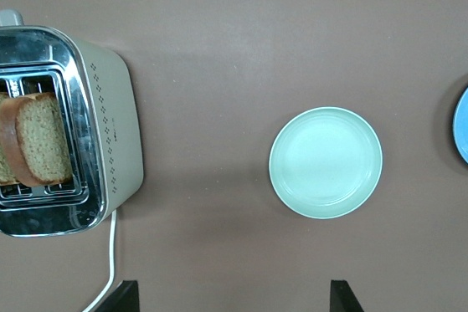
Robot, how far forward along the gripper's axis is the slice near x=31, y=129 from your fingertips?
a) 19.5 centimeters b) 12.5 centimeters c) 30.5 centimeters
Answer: a
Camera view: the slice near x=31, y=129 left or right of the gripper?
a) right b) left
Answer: b
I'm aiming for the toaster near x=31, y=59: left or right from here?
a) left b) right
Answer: a
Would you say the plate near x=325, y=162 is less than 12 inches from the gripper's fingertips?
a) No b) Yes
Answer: a
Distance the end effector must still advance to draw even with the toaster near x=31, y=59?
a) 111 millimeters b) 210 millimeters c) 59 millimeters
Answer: b
